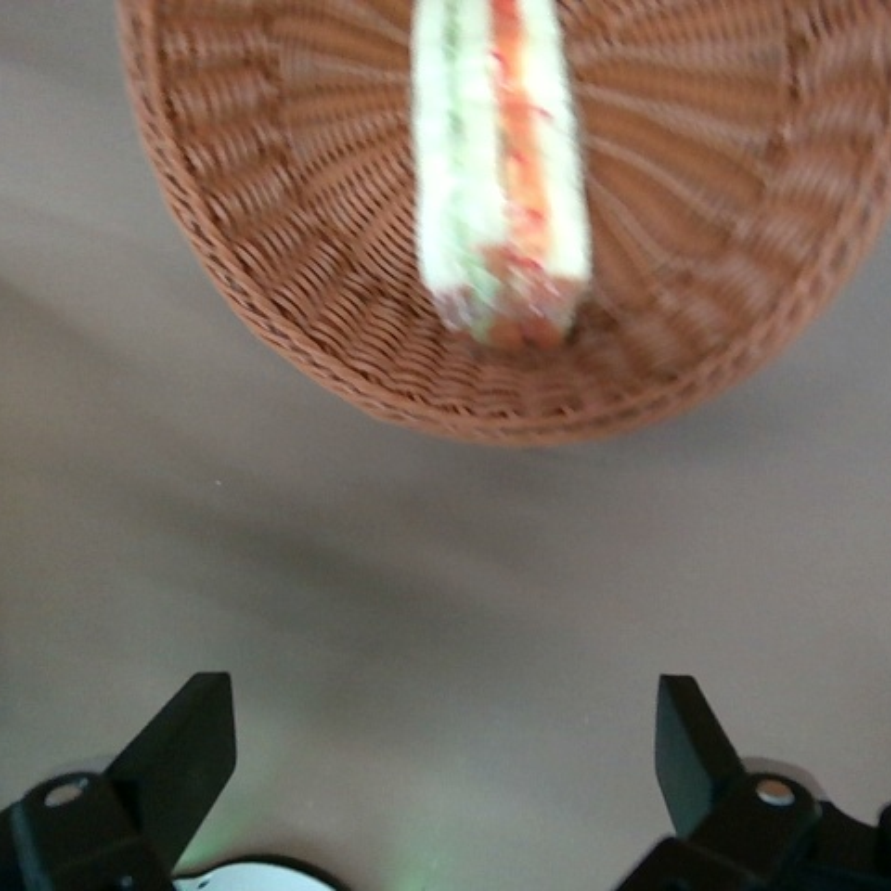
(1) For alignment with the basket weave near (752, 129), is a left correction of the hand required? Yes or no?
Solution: no
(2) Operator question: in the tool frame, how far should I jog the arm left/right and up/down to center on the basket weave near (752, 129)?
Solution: right by 4.5 inches and up by 6.3 inches
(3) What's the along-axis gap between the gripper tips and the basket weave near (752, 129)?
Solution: 6.1 inches
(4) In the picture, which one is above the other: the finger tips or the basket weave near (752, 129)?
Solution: the basket weave near (752, 129)
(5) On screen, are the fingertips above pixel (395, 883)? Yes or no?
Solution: yes
